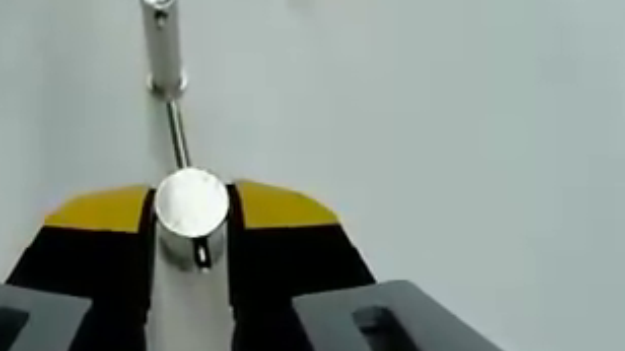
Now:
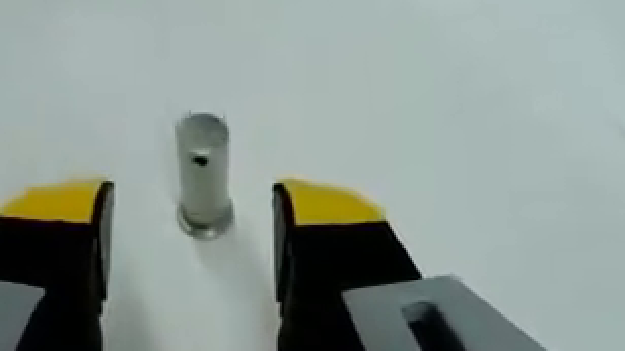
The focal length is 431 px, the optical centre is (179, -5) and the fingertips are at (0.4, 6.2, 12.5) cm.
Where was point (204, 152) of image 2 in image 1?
out of view
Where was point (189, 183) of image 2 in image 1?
out of view
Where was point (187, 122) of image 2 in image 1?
out of view
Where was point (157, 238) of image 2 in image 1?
out of view
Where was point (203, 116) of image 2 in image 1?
out of view
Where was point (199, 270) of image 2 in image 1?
[285, 15]
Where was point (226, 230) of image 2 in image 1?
out of view
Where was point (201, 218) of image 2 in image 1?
out of view
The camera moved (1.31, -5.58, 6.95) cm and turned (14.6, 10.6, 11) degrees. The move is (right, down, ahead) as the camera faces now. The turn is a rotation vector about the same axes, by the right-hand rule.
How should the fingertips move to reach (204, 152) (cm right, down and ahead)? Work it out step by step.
In image 1: out of view, so can't triangulate
Depth by eye ~ 14.1 cm
Right of the camera ~ 0.9 cm
Down from the camera ~ 5.4 cm
Offset = (right, down, depth) - fingertips = (0.9, 5.4, 14.1) - (0.4, 6.2, 12.5) = (0.5, -0.8, 1.6) cm
Would closing now pinch that exact spot? no
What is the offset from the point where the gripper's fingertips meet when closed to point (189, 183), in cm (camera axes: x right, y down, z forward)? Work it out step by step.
In image 1: out of view, so can't triangulate
Depth by eye ~ 15.3 cm
Right of the camera ~ 0.4 cm
Down from the camera ~ 7.2 cm
Offset = (right, down, depth) - fingertips = (0.4, 7.2, 15.3) - (0.4, 6.2, 12.5) = (0.0, 1.0, 2.8) cm
Would closing now pinch that exact spot? no
